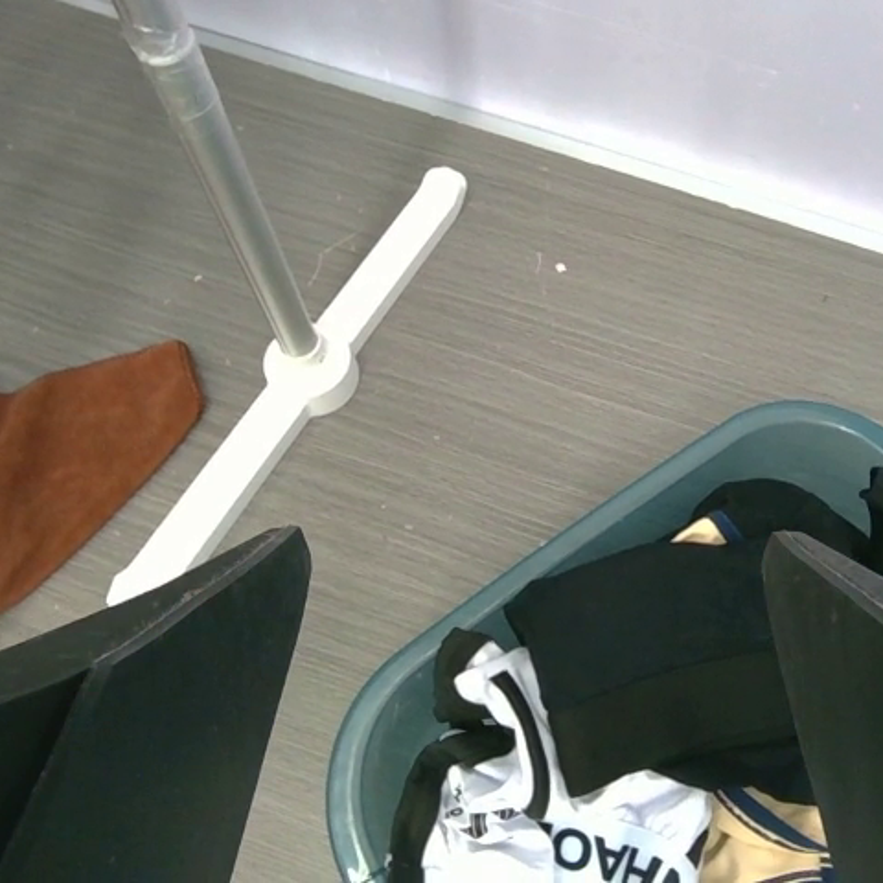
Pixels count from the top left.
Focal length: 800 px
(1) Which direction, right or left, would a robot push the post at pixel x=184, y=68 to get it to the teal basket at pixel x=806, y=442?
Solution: right
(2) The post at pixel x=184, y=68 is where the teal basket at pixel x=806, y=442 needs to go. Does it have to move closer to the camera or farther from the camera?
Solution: closer
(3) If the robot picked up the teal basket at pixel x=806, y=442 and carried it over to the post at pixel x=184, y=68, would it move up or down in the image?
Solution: up
